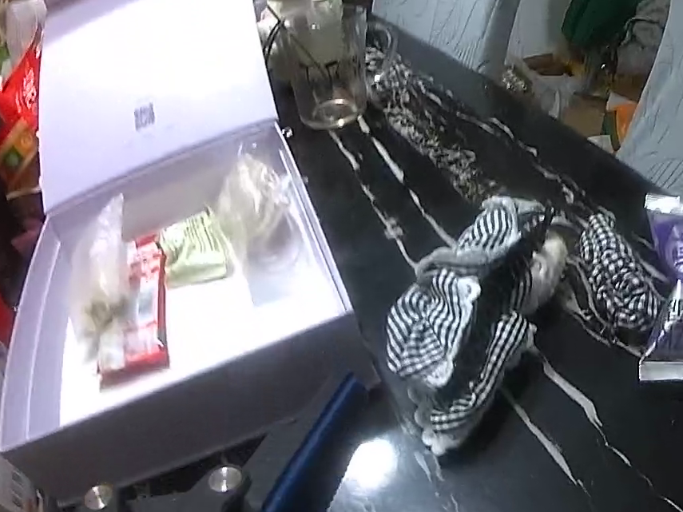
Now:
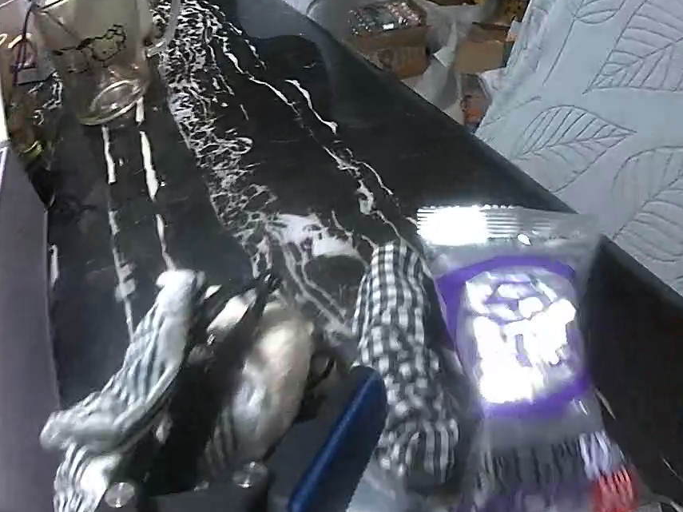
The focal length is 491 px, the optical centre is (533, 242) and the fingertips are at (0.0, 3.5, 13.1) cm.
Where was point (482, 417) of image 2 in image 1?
[675, 283]
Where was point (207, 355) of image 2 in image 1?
[524, 239]
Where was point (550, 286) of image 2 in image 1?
out of view
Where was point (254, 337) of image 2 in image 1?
[540, 241]
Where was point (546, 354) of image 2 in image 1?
out of view
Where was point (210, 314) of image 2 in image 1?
[525, 219]
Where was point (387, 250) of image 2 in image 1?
[600, 216]
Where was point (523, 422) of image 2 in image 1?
out of view
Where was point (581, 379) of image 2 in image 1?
out of view
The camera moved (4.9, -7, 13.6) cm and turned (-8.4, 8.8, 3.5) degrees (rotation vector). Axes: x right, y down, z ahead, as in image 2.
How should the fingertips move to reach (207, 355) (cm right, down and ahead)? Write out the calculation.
Same point in image 1: (524, 239)
Lens distortion: too large to triangulate
Depth by eye ≈ 11.7 cm
Right of the camera ≈ -9.5 cm
Down from the camera ≈ 3.3 cm
From the fingertips = (right, down, depth) − fingertips = (-9.5, 3.3, 11.7) − (0.0, 3.5, 13.1) = (-9.5, -0.2, -1.4) cm
Would the fingertips close on that exact spot? no
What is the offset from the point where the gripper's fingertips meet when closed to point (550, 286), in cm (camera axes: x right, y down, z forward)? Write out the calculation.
Same point in image 1: out of view, so can't triangulate
Depth by eye ≈ 15.1 cm
Right of the camera = (x − centre x) × depth ÷ focal length = (550 − 533) × 15.1 ÷ 491 = 0.5 cm
Down from the camera = (y − centre y) × depth ÷ focal length = (286 − 242) × 15.1 ÷ 491 = 1.4 cm
From the fingertips = (right, down, depth) − fingertips = (0.5, 1.4, 15.1) − (0.0, 3.5, 13.1) = (0.5, -2.1, 2.0) cm
Would the fingertips close on that exact spot? no
